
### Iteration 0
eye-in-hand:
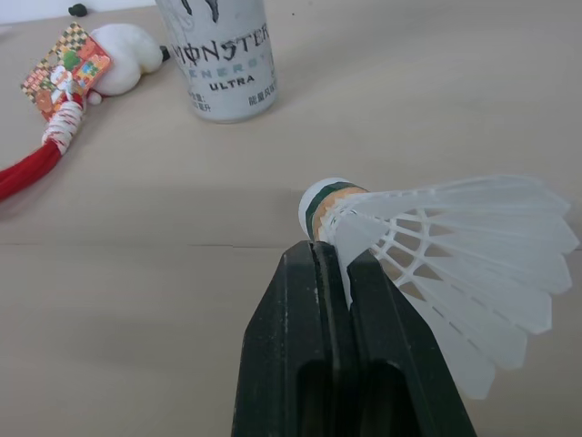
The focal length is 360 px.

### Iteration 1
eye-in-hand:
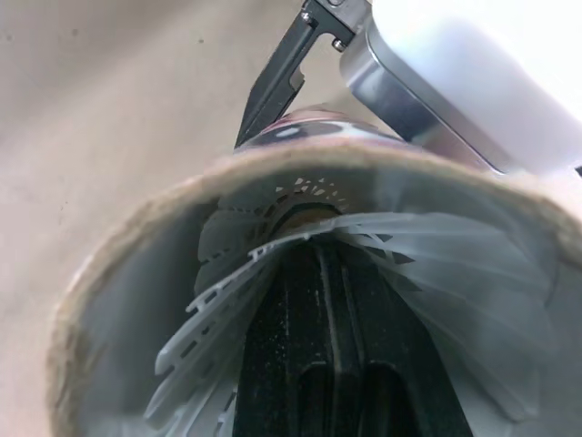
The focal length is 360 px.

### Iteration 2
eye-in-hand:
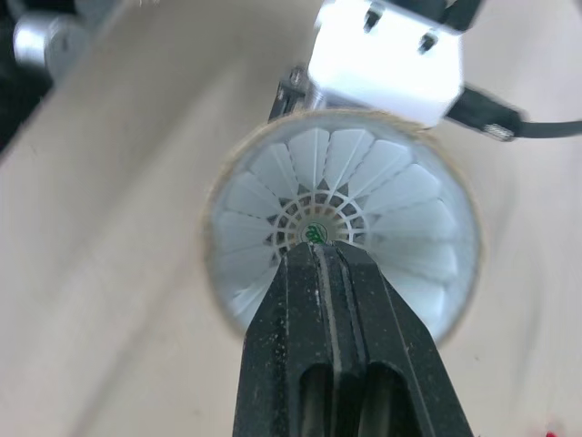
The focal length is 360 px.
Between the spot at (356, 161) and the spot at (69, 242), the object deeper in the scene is the spot at (69, 242).
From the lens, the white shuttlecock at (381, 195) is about 0.114 m away.
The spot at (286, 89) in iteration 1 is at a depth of 0.122 m.
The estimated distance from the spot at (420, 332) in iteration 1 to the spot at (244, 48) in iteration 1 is 0.159 m.
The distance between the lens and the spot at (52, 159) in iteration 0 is 0.205 m.
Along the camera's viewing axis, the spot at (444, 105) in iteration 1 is 0.063 m out.
